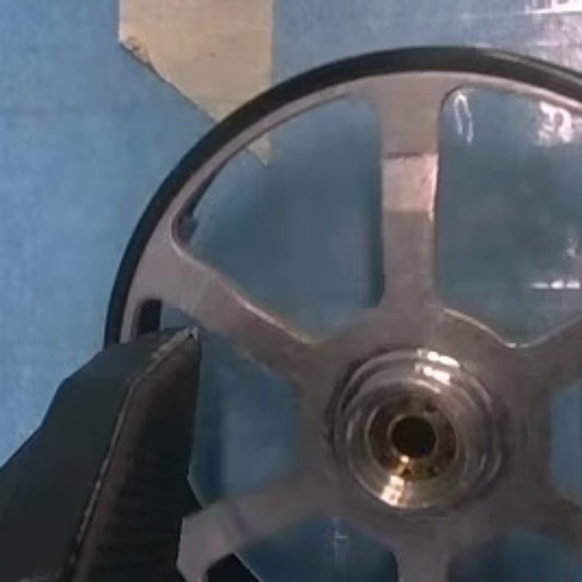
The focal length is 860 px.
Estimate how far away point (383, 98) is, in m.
0.096
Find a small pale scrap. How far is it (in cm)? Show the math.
Position in the image: (192, 18)
Edge pixels: (120, 34), (272, 43)
Size in pixels = √((272 - 120)² + (43 - 34)²) = 152 px
Physical size ≈ 2.4 cm
Distance from the camera = focal length × physical size / size in pixels = 860 × 2.4 / 152 = 13.6 cm
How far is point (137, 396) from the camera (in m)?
0.082
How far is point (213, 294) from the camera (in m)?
0.106
